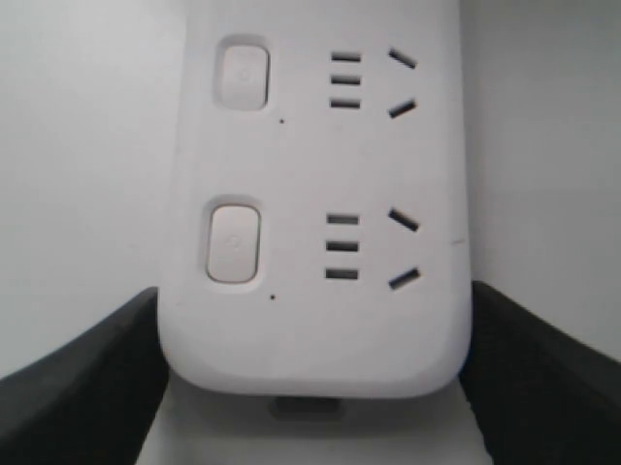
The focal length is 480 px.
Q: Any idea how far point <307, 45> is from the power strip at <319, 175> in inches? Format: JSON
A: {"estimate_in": 1.3}
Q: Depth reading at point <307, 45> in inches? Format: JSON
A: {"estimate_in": 4.6}
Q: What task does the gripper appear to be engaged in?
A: Grasping or handling a power strip
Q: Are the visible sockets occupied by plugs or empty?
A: Empty
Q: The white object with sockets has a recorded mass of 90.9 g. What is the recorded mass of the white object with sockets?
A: 90.9 g
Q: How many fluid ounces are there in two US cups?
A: There are 16 US fluid ounces in two US cups.
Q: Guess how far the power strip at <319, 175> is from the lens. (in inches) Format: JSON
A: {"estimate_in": 4.3}
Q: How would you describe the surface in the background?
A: A plain, pale surface
